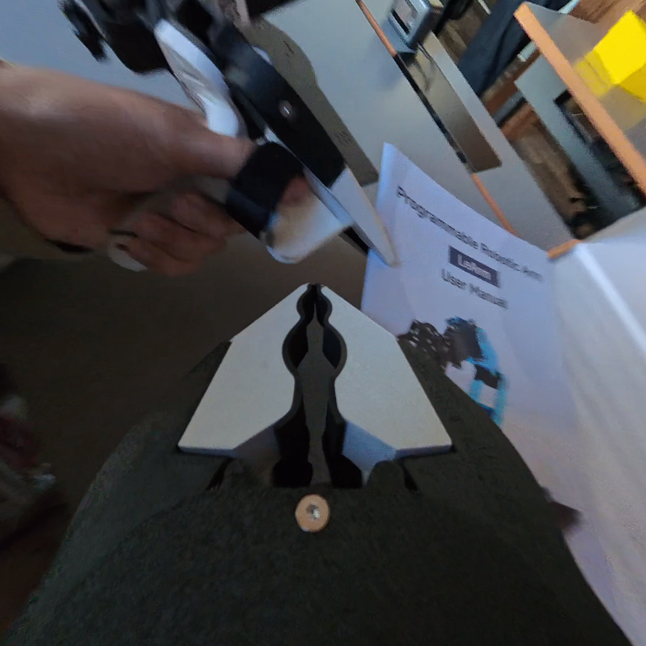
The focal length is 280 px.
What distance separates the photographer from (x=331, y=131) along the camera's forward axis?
35.9cm

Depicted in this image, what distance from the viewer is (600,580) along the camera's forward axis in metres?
0.206

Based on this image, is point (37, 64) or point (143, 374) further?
point (37, 64)

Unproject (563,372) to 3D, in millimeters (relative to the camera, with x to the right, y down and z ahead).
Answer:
(213, 43, 257)

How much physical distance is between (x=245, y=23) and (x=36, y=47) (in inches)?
9.31

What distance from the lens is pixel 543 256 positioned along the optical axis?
284 mm

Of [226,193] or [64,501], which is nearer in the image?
[226,193]

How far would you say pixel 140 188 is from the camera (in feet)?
0.437

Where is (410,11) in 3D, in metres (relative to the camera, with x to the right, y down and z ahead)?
(0.147, -0.527, 0.473)

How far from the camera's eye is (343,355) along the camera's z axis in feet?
0.299

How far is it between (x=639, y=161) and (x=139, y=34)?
1251 mm

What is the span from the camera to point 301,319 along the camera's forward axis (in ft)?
0.347

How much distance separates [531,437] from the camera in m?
0.217

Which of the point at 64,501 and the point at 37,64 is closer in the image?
the point at 64,501

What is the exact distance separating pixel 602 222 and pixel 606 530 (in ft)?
6.587

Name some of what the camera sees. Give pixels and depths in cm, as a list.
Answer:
- blurred yellow block [620, 60]: 96.6 cm

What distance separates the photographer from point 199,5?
0.114 meters

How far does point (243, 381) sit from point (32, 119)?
5.27 inches
